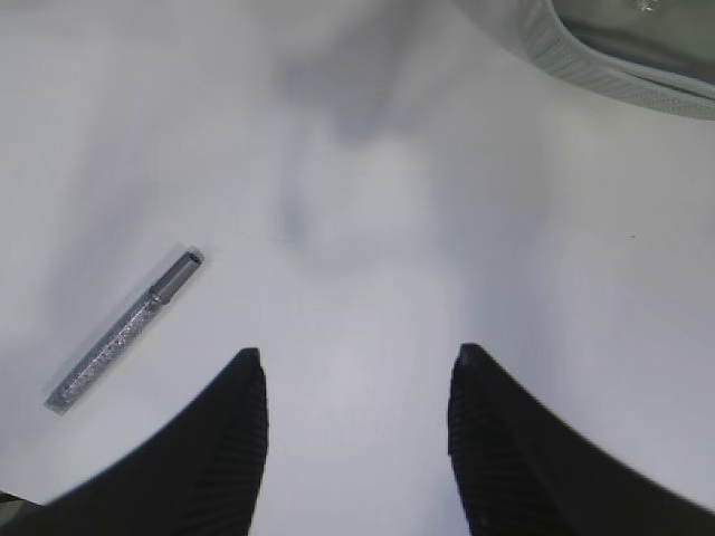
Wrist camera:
Q: Camera-to-pixel (91, 249) range? In mm, please. A rough figure will do. Digits only.
A: 340
Q: I want to know how far pixel (91, 249) is from pixel (625, 356). In mm, please. A rough figure will do. Digits only.
A: 331
Q: Estimate the true distance between pixel (186, 29) and pixel (513, 357). In mm, please. A rough figure will do. Digits only.
A: 278
